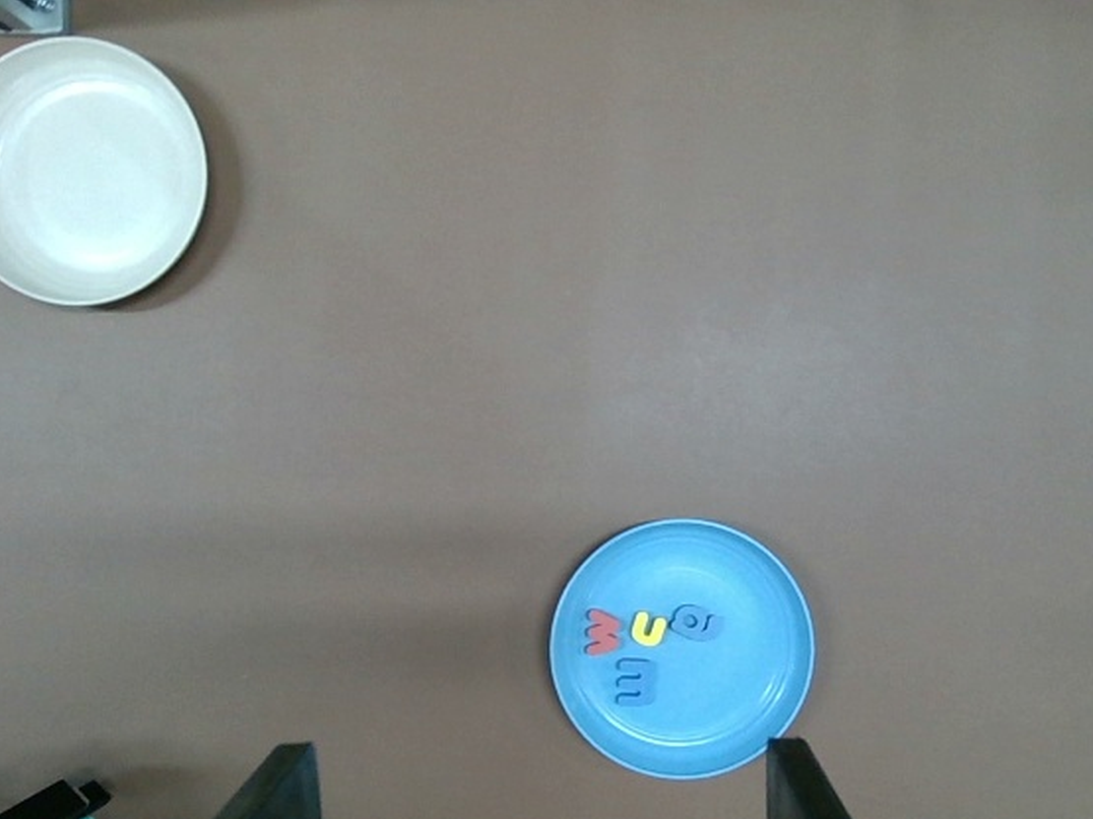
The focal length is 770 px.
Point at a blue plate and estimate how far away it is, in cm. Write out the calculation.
Position in the image: (680, 629)
Opposite edges: (550, 649), (814, 649)
Apparent span = 814 - 550 = 264 px
Real span: about 19.8 cm
Distance from the camera = focal length * real span / apparent span = 770 * 19.8 / 264 = 57.8 cm
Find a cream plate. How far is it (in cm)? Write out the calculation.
Position in the image: (81, 140)
Opposite edges: (83, 38), (83, 304)
Apparent span = 304 - 38 = 266 px
Real span: about 20.1 cm
Distance from the camera = focal length * real span / apparent span = 770 * 20.1 / 266 = 58.2 cm
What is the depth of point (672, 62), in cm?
58.3
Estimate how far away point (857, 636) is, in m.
0.591
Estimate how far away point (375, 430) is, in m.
0.597
